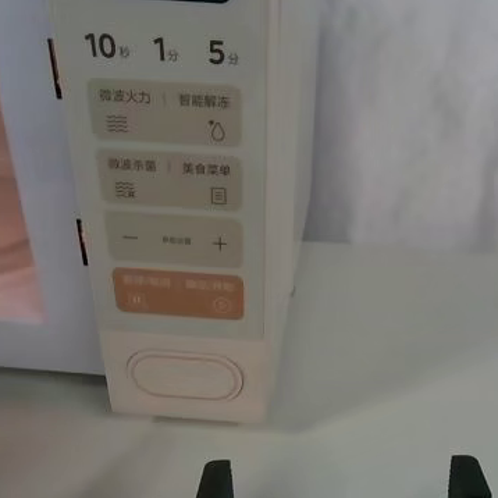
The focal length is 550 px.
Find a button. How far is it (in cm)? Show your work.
Location: (159, 373)
Edge pixels: (127, 372), (243, 380)
Size in the image = sqrt((243 - 127)^2 + (380 - 372)^2) = 116 px
Real size: about 5.6 cm
Distance = focal length * real size / size in the image = 550 * 5.6 / 116 = 26.6 cm
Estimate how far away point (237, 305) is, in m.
0.244
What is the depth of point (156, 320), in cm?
25.0
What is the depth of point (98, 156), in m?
0.214
